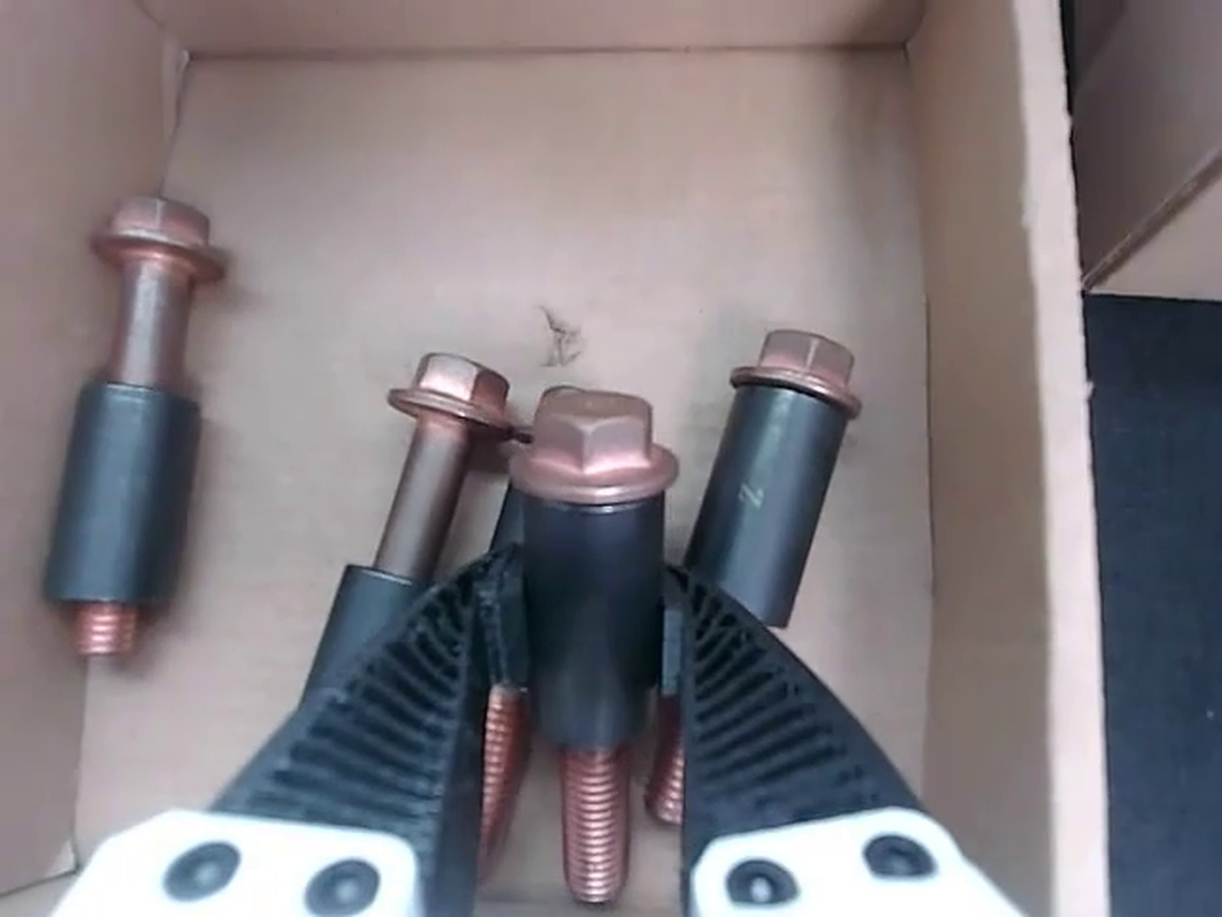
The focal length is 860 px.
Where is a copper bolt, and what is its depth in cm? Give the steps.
Location: (596, 778)
Endpoints: (564, 824), (629, 824)
Apparent size = 629 - 564 = 65 px
Actual size: about 1.0 cm
Distance = focal length * actual size / apparent size = 860 * 1.0 / 65 = 13.2 cm
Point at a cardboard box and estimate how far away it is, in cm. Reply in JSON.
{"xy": [676, 176], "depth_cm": 17.0}
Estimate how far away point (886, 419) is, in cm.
16.0
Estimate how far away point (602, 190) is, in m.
0.170
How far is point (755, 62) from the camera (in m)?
0.172
